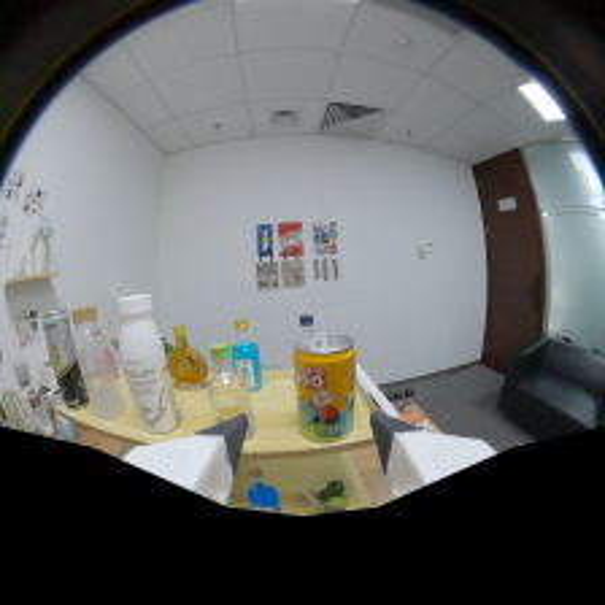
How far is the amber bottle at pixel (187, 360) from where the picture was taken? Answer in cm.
29.9 centimeters

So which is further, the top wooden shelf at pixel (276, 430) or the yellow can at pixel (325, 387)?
the top wooden shelf

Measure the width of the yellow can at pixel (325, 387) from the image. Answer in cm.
4.8 centimeters

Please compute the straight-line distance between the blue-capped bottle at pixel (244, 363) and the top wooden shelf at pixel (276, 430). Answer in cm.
10.5 centimeters

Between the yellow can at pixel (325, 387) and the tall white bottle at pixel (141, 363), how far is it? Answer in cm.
17.2 centimeters

